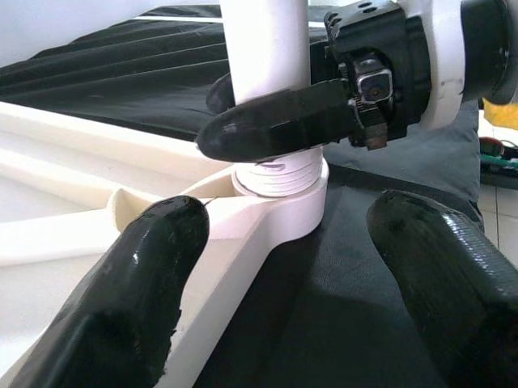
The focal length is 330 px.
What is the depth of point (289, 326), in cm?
18.0
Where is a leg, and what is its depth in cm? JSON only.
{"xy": [264, 48], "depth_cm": 13.5}
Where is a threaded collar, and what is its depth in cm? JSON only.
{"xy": [279, 183], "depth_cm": 18.8}
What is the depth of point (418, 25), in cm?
12.1
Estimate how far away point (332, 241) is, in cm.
22.3
